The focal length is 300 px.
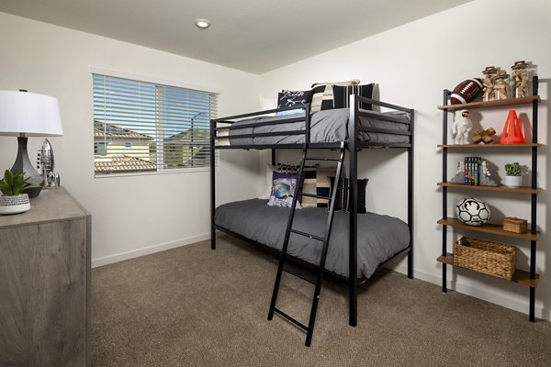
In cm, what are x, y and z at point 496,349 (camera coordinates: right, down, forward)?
(131, 98, 178)

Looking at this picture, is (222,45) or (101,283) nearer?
(101,283)

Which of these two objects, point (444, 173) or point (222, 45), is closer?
point (444, 173)

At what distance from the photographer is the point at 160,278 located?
278cm

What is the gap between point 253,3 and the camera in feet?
7.63

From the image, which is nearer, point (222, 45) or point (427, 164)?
point (427, 164)

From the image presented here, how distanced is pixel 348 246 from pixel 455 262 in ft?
2.98

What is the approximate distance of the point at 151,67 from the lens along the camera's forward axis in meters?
3.34

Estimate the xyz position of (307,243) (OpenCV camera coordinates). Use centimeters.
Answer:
(25, 47, 235)

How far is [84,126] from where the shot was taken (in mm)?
2928

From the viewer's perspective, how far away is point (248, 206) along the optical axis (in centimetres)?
336

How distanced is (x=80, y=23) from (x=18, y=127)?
163cm

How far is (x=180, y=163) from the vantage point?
3.68 metres

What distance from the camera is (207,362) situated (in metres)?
1.67

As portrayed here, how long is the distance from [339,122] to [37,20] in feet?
9.14

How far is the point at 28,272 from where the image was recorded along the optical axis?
1.19 m

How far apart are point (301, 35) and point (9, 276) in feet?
9.36

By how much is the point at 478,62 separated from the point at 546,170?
36.2 inches

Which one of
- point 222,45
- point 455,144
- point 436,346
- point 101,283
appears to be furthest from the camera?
point 222,45

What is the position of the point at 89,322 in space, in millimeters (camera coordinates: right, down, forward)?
(-835, 624, 1343)

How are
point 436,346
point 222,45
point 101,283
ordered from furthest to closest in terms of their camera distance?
point 222,45 > point 101,283 > point 436,346

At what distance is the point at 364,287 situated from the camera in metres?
2.54

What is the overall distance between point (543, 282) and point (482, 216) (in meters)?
0.59
